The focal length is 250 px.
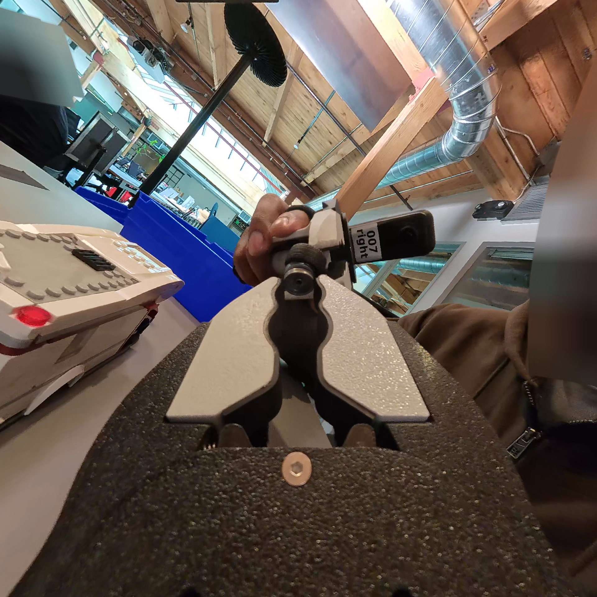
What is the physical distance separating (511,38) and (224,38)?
3.974m

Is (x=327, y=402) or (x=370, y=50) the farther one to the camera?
(x=370, y=50)

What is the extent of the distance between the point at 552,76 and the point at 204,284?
3014 mm

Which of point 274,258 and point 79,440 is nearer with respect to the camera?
point 79,440

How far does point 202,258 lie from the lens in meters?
0.404

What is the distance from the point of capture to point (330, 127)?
4064 mm

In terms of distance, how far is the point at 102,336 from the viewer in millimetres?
148

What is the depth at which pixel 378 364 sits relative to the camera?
0.077 m

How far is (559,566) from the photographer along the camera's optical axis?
1.65 inches

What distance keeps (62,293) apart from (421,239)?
0.268m

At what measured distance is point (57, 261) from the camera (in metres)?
0.123

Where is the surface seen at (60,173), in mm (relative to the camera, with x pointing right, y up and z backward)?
(-1730, 913, -1823)

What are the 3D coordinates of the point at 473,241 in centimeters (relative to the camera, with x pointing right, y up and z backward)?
(176.7, 57.8, -253.5)

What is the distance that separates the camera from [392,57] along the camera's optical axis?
192.4 cm

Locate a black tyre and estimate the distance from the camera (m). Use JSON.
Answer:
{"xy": [305, 255], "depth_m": 0.136}

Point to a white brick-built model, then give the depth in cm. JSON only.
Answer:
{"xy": [80, 290], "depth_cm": 11.6}

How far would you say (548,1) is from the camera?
134.0 cm

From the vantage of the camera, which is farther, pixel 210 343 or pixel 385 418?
pixel 210 343

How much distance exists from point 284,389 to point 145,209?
397 millimetres
